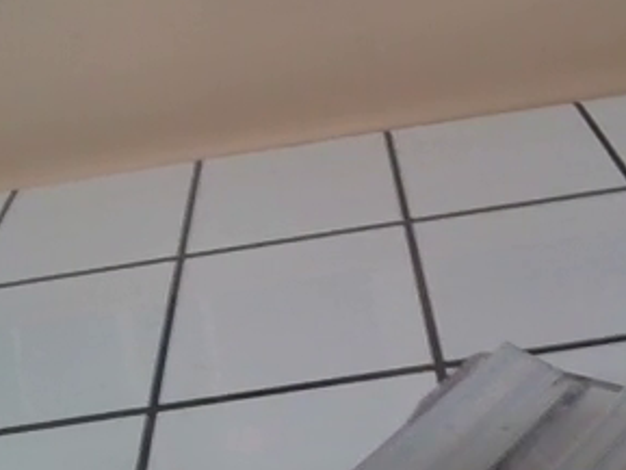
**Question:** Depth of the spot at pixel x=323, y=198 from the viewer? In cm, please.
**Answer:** 40.6 centimetres.

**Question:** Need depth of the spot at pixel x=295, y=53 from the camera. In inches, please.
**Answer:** 18.6 inches.

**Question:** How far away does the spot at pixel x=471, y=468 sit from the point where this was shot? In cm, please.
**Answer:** 17.1 centimetres.

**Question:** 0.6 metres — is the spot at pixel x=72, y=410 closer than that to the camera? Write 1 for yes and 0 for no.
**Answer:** 1

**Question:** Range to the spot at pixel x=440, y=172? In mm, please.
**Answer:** 409 millimetres.

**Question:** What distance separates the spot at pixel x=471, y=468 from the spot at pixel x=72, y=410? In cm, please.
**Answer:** 17.7 centimetres.

